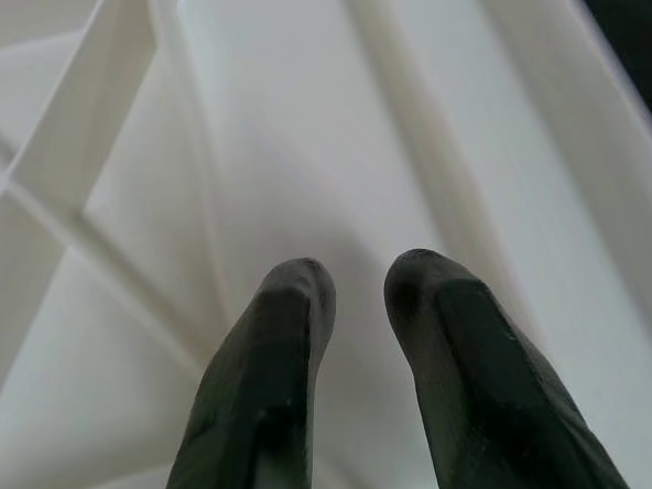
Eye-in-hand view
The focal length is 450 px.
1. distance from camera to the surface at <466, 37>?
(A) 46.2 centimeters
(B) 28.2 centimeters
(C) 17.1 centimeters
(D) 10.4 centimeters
C
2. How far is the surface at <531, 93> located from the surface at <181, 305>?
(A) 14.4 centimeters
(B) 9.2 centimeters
A
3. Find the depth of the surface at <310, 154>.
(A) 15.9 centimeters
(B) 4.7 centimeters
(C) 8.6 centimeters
A
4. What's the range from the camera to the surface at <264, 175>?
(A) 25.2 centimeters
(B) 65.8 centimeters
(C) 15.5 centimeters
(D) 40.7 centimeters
C
